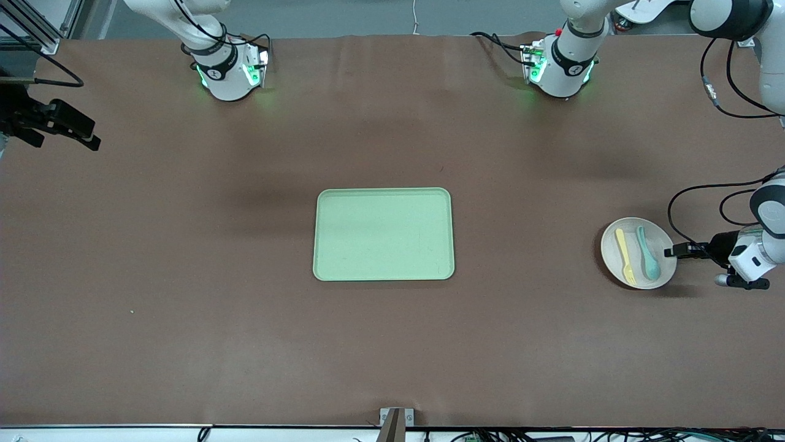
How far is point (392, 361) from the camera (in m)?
1.016
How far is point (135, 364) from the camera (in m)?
1.021
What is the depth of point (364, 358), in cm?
101.8
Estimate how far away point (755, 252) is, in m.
0.834
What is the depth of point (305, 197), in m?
1.180
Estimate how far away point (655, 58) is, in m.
1.339
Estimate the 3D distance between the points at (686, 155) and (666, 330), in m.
0.537
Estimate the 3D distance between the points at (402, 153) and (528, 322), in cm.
59.8
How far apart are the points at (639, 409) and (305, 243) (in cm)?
93.2
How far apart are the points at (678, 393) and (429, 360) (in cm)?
60.1
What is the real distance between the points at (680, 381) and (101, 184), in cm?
165.9
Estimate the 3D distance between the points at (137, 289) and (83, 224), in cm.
27.0
